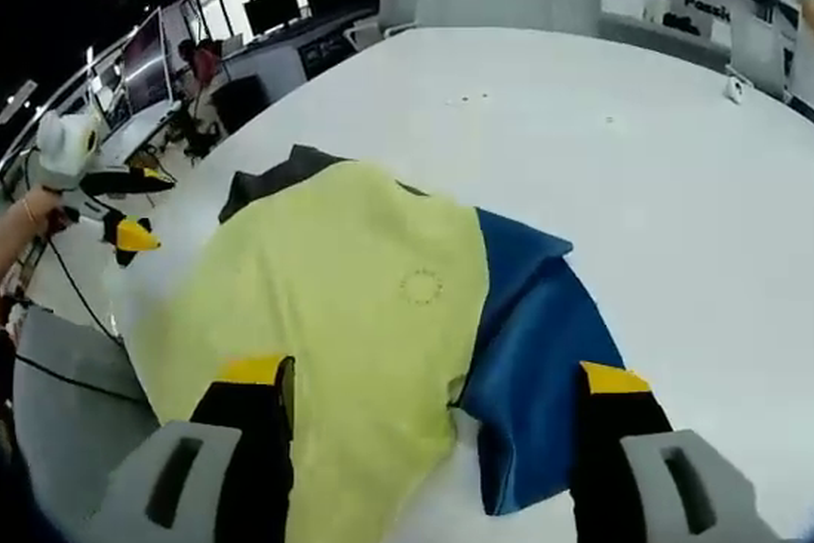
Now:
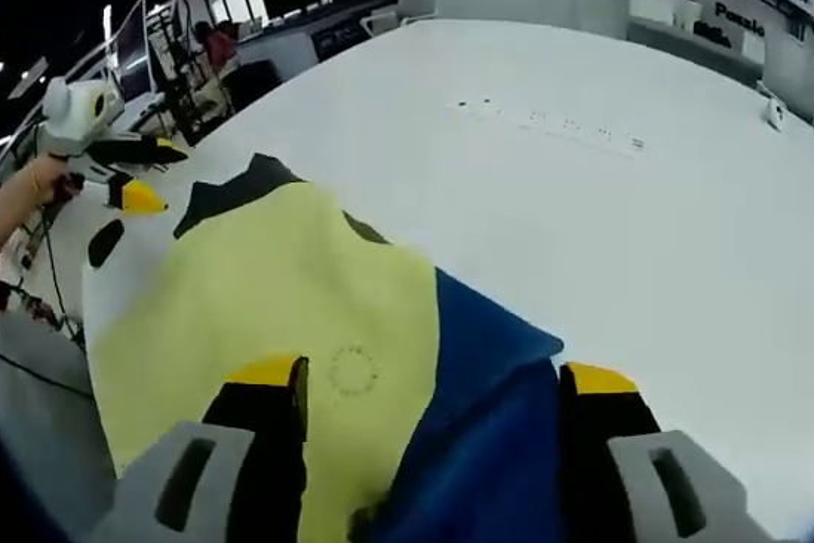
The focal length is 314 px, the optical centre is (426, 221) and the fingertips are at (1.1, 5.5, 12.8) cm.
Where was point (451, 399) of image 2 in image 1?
[502, 289]
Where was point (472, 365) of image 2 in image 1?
[513, 264]
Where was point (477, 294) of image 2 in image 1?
[507, 219]
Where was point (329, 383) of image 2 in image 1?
[403, 300]
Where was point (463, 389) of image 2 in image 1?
[510, 280]
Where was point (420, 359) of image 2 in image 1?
[474, 268]
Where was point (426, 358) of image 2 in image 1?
[478, 266]
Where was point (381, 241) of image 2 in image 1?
[424, 194]
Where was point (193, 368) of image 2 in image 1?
[261, 321]
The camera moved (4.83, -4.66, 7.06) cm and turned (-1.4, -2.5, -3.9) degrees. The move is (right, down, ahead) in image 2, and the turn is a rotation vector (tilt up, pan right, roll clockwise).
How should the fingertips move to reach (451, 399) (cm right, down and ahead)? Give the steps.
Match in image 1: (502, 289)
Lens distortion: too large to triangulate
Estimated depth ≈ 14.5 cm
Right of the camera ≈ 1.3 cm
Down from the camera ≈ 9.4 cm
From the fingertips = (right, down, depth) - fingertips = (1.3, 9.4, 14.5) - (1.1, 5.5, 12.8) = (0.2, 3.9, 1.7) cm
Would closing now pinch that exact spot? no
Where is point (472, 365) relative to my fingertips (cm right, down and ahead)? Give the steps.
Match in image 1: (513, 264)
Lens distortion: too large to triangulate
Estimated depth ≈ 15.5 cm
Right of the camera ≈ 2.4 cm
Down from the camera ≈ 7.8 cm
From the fingertips = (right, down, depth) - fingertips = (2.4, 7.8, 15.5) - (1.1, 5.5, 12.8) = (1.3, 2.3, 2.7) cm
Would closing now pinch that exact spot? no
